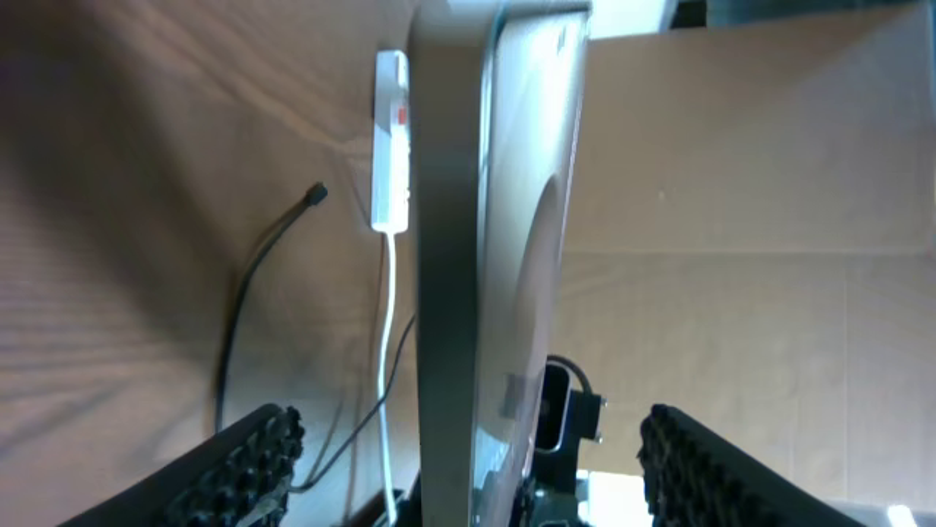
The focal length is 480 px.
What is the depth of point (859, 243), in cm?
75.8
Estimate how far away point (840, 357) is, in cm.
76.1
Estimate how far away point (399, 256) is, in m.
0.607
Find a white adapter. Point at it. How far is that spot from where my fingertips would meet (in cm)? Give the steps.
Where the fingertips would meet: pixel (466, 432), depth ≈ 9.5 cm
White adapter: pixel (391, 79), depth ≈ 52.9 cm
Ahead = object depth − fingertip depth = 52.9 − 9.5 = 43.4 cm
Right of the fingertips ≈ -8.9 cm
Down from the fingertips ≈ -23.9 cm
Distance = √(ahead² + right² + down²) = √(43.4² + (-8.9)² + (-23.9)²) = 50.3 cm
